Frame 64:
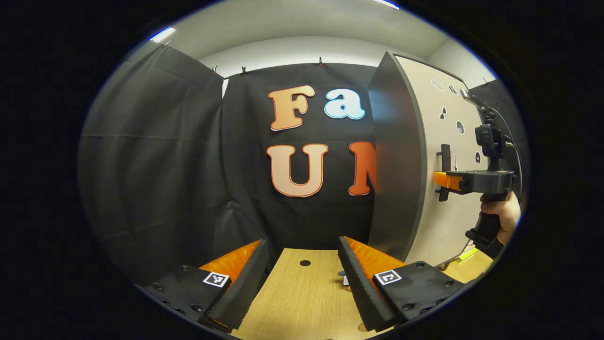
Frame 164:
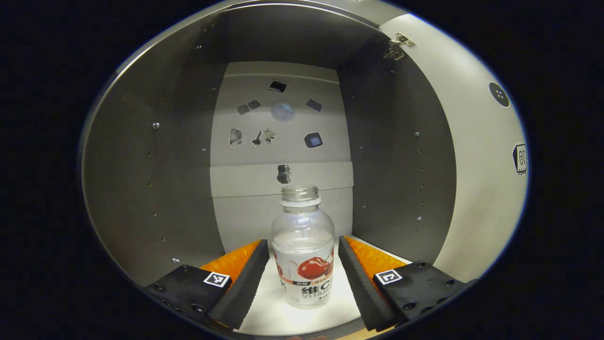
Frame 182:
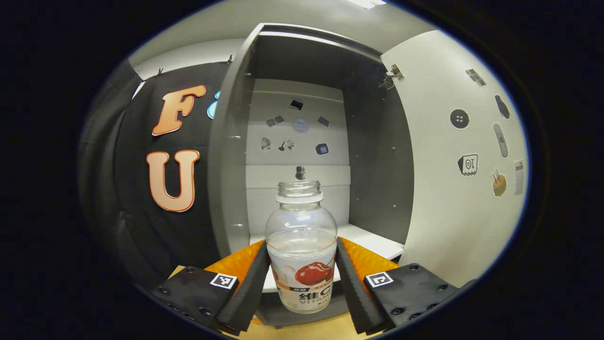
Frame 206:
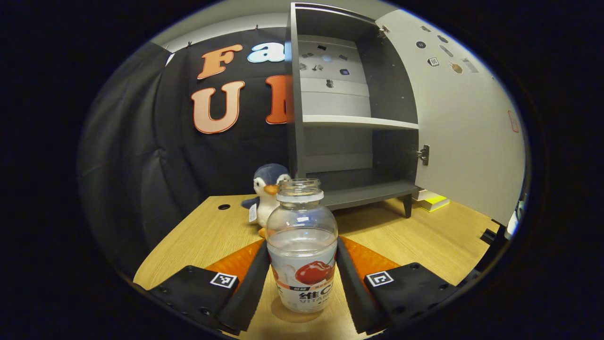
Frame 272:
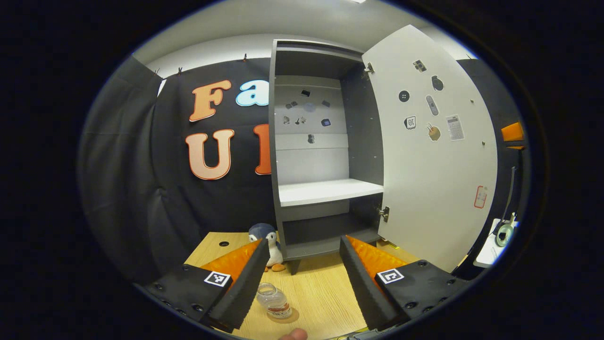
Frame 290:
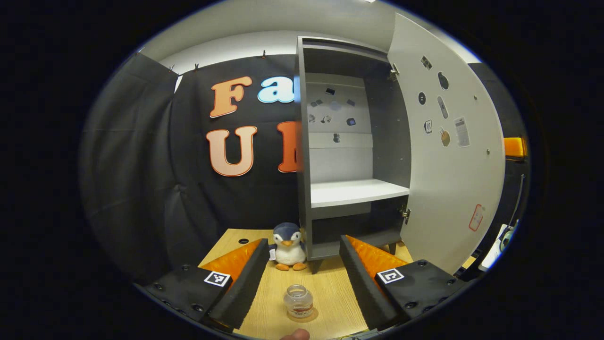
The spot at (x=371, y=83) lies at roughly 569 mm from the camera.
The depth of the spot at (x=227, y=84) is 768 mm.
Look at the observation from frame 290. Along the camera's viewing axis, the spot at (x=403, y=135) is 436 mm out.
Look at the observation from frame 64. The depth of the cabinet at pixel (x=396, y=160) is 425 mm.
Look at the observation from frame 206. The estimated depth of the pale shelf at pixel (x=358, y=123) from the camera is 301 mm.
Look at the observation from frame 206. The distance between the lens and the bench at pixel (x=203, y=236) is 378 mm.
